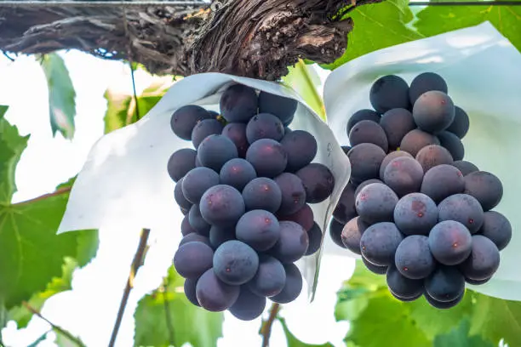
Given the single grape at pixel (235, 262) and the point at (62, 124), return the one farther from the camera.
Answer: point at (62, 124)
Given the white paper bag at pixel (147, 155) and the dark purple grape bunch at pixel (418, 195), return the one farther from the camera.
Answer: white paper bag
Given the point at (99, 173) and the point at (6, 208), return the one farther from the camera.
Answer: point at (6, 208)
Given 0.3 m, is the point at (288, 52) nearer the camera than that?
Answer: No.
